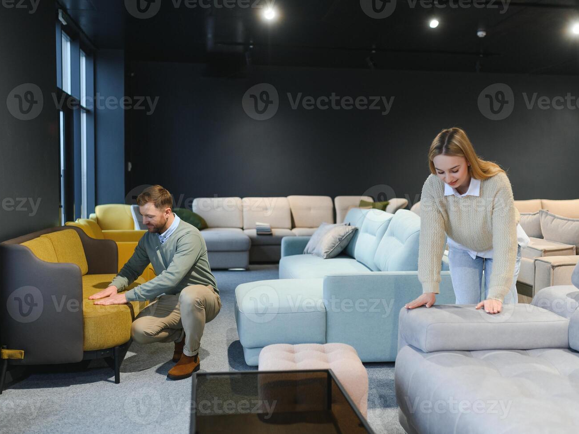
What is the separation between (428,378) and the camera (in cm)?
185

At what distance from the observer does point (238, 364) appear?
3206mm

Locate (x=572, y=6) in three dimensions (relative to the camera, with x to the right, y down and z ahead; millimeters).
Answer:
(3204, -2379, 5756)

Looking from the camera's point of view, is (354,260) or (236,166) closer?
(354,260)

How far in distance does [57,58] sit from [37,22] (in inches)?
67.5

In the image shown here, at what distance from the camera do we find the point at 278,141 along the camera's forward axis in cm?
864

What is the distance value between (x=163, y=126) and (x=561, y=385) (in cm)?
759

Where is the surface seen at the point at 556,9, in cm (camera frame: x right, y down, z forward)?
(308, -239, 587)

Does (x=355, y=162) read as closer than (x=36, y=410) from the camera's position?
No

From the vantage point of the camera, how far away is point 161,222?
3.01 meters

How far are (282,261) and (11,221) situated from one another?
250 centimetres

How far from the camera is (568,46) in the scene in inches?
289

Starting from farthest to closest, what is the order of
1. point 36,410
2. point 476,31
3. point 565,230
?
point 476,31 > point 565,230 > point 36,410

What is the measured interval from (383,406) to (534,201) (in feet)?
18.8

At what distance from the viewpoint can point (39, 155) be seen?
13.2 ft

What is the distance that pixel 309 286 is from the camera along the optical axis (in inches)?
132

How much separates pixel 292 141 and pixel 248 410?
7.15m

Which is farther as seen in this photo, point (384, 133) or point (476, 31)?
point (384, 133)

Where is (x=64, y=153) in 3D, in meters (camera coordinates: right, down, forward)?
(-2.61, -0.74, 5.92)

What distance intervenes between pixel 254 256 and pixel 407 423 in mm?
5258

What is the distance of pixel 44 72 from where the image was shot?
4.13m

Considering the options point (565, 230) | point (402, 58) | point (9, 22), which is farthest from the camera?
point (402, 58)

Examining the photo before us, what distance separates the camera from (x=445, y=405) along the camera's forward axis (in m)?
1.68
